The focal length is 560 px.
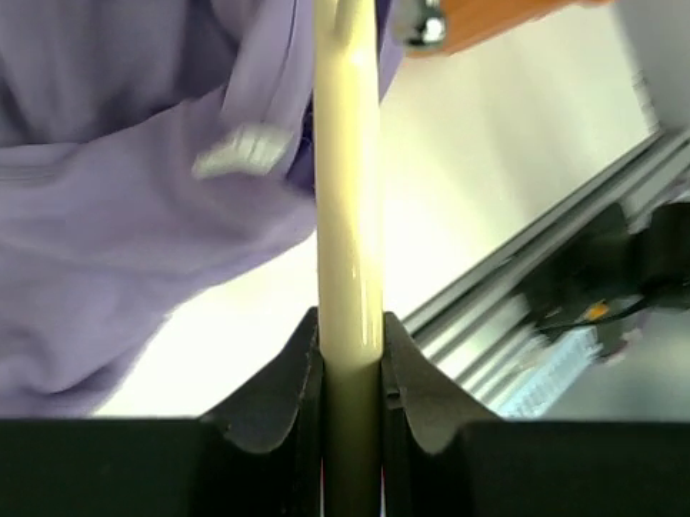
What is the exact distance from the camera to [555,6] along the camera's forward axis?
13.82 inches

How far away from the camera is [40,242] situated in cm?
29.3

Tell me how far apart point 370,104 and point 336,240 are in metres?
0.027

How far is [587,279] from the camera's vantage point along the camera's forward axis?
0.530m

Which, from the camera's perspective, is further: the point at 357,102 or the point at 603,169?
the point at 603,169

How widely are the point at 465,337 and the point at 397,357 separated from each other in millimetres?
379

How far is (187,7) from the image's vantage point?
0.273m

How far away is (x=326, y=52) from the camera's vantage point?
0.340ft

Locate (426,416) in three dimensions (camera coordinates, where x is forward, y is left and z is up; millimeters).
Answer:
(78, -12, -22)

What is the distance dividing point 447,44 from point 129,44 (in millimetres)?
259

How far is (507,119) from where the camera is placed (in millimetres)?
523

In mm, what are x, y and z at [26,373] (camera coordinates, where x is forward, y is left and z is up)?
(293, 165, -60)

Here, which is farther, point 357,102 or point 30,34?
point 30,34

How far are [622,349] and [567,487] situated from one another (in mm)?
621

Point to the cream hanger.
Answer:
(346,119)

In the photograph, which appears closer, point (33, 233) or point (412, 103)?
point (33, 233)

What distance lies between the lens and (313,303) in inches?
15.40

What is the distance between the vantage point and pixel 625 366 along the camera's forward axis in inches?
23.25
